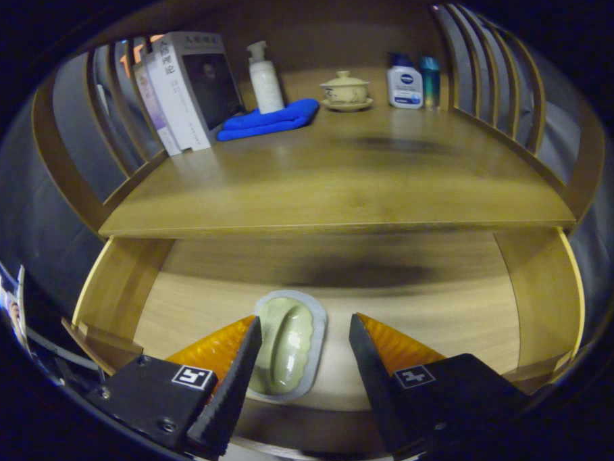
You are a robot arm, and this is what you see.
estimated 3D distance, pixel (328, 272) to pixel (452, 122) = 328 millimetres
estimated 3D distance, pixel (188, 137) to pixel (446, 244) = 397 millimetres
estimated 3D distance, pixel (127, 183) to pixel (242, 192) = 228 millimetres
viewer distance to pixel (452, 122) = 245 millimetres
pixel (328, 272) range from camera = 232 millimetres
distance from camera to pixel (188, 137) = 266 millimetres
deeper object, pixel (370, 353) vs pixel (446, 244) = Pixel (446, 244)
